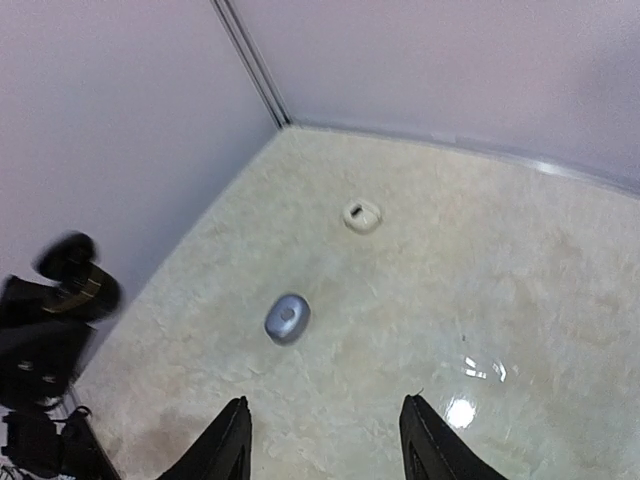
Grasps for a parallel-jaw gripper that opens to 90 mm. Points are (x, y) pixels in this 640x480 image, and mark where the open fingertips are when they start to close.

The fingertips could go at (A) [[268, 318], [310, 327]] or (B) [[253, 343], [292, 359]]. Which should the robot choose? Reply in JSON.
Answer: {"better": "A", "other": "misses"}

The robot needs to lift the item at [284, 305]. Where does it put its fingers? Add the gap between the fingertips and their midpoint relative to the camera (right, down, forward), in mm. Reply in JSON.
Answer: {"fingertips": [[264, 310], [319, 328]], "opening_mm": 87, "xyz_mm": [-39, 101, 421]}

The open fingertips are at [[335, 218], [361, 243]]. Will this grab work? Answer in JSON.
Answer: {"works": false, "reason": "slips"}

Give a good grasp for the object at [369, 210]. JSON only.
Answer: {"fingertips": [[340, 228], [385, 210]]}

